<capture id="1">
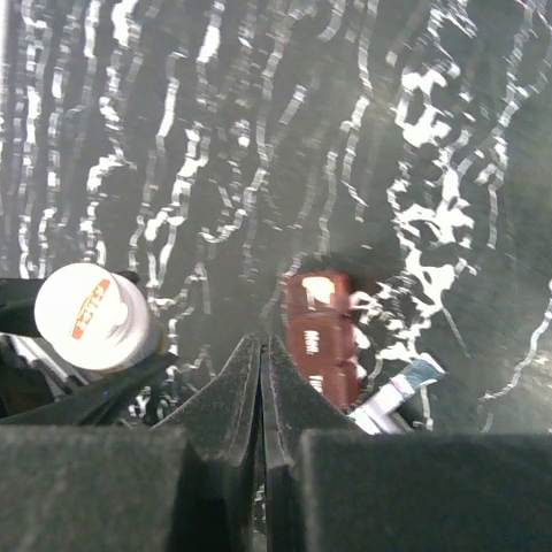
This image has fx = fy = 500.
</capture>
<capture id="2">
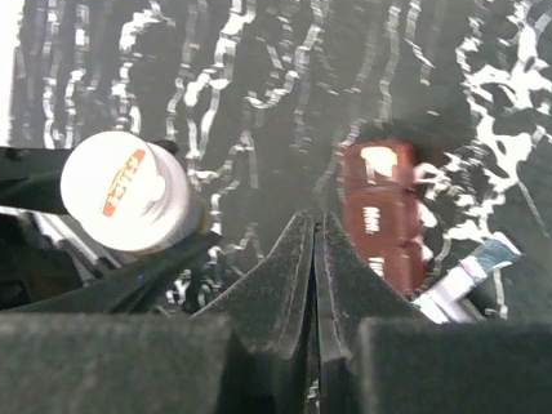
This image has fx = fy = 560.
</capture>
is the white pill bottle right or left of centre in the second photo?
left
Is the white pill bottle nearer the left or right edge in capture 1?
left
